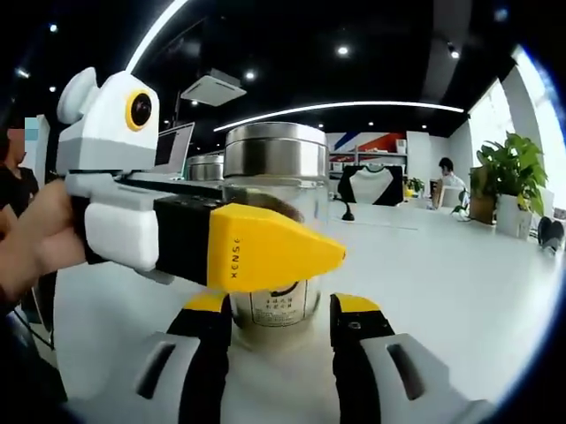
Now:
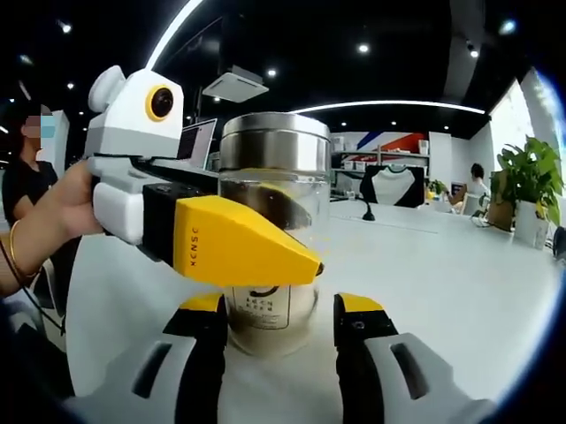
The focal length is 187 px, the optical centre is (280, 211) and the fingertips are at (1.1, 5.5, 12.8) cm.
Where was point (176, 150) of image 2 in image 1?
[154, 159]
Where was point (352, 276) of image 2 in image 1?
[340, 277]
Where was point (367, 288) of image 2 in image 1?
[358, 287]
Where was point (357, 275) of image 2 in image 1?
[344, 275]
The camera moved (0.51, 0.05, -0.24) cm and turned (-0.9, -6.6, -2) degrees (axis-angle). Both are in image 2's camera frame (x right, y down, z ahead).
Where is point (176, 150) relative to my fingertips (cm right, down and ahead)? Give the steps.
In image 1: (154, 159)
Lens distortion: too large to triangulate
Depth ≈ 13.3 cm
Right of the camera ≈ -8.6 cm
Down from the camera ≈ -5.1 cm
From the fingertips = (right, down, depth) - fingertips = (-8.6, -5.1, 13.3) - (1.1, 5.5, 12.8) = (-9.7, -10.6, 0.5) cm
If I closed now, would that point be between the fingertips? no
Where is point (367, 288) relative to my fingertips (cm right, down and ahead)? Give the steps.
In image 1: (358, 287)
Lens distortion: too large to triangulate
Depth ≈ 15.7 cm
Right of the camera ≈ 8.5 cm
Down from the camera ≈ 7.5 cm
From the fingertips = (right, down, depth) - fingertips = (8.5, 7.5, 15.7) - (1.1, 5.5, 12.8) = (7.4, 2.0, 2.9) cm
If I closed now, would that point be between the fingertips? no
